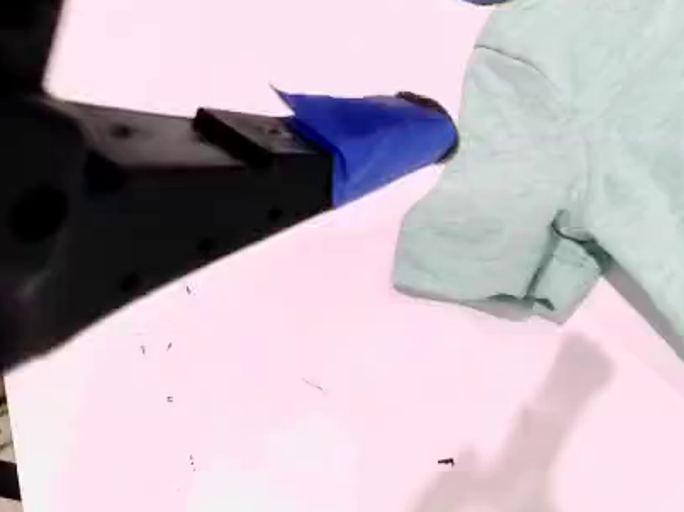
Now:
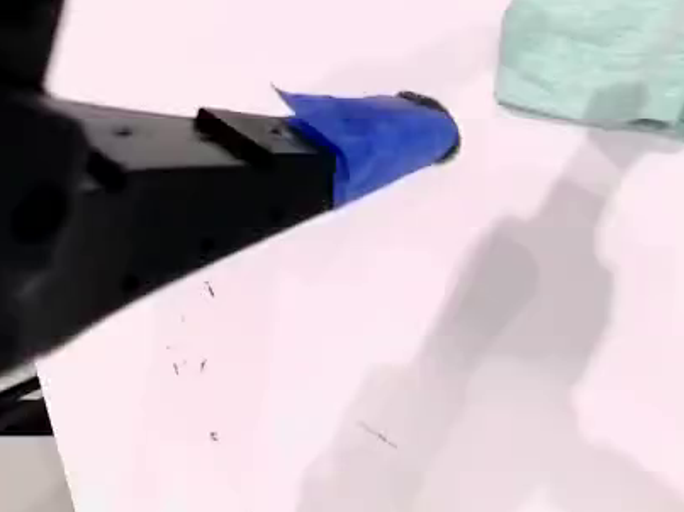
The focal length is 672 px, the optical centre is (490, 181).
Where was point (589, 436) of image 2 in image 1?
[487, 384]
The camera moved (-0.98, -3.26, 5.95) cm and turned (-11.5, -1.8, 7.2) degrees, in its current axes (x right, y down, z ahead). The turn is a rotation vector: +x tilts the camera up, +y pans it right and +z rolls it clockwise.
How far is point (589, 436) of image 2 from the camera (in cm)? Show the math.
Match in image 1: (487, 384)
Lens distortion: small
Without the rotation = (487, 384) rotated by (11.5, 1.8, -7.2) degrees = (524, 241)
Parallax in y = 241 - 436 = -195 px
Pixels from centre = 241 - 181 = 60 px
Depth = (focal length * move down - pixels from centre * move ahead) / parallax = (672 * (-3.26) - 60 * 5.95) / (-195) = (-2190.72 - 357) / (-195) = -2547.72 / (-195) = 13.1 cm
